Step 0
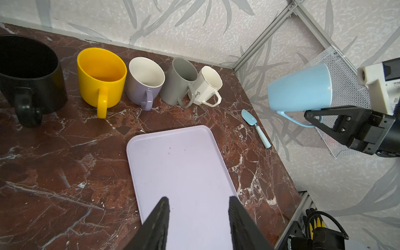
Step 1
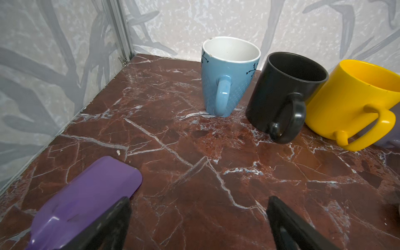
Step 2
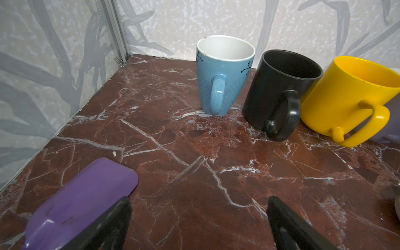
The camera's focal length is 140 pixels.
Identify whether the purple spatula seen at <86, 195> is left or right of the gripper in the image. left
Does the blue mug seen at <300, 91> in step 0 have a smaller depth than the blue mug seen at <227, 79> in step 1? no
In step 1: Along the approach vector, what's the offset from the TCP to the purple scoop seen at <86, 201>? 32mm
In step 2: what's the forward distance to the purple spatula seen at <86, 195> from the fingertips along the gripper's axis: 38mm
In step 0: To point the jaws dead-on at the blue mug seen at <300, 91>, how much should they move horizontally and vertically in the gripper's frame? 203mm right, then 18mm up
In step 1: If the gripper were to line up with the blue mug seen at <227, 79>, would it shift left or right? right
